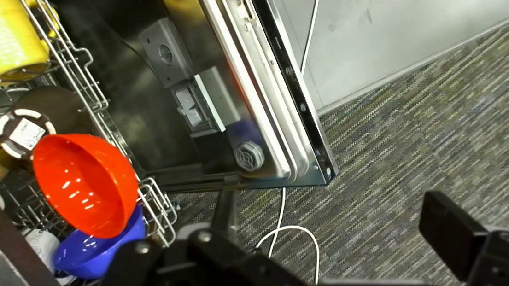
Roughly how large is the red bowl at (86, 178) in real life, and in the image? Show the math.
Physical span ≈ 13.8 cm
Edge pixels: (35, 147), (132, 211)
Span in the image = sqrt((132 - 35)^2 + (211 - 147)^2) = 116 px
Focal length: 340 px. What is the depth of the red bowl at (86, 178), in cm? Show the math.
Distance = focal length * physical span / span in the image = 340 * 13.8 / 116 = 40.4 cm
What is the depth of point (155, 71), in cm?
60.9
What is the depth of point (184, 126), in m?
0.683
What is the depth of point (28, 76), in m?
0.463
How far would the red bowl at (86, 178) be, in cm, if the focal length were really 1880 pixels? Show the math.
Distance = focal length * physical span / span in the image = 1880 * 13.8 / 116 = 223.7 cm
